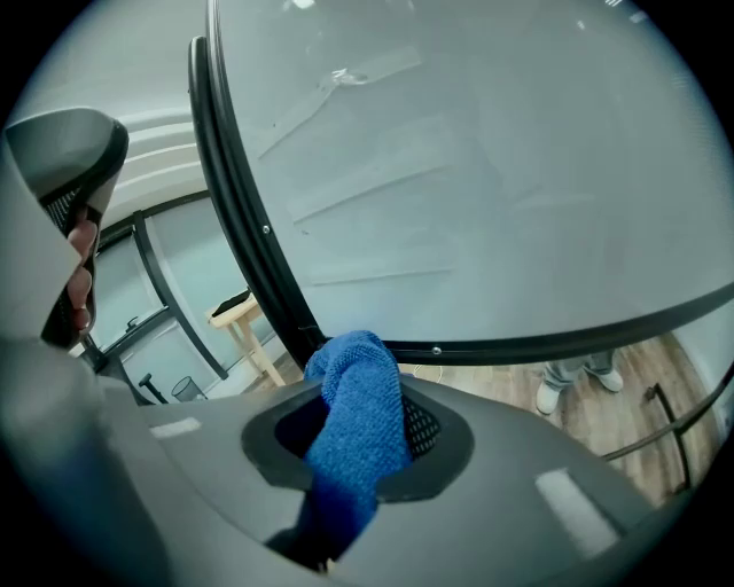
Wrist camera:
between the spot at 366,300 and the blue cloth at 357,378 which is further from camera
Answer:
spot at 366,300
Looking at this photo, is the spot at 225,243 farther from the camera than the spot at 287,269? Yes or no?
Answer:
yes
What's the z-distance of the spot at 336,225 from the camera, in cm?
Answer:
8.3
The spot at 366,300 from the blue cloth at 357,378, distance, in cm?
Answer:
4.2
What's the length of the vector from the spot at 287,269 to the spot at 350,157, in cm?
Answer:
7.6
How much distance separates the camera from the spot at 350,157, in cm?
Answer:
6.6
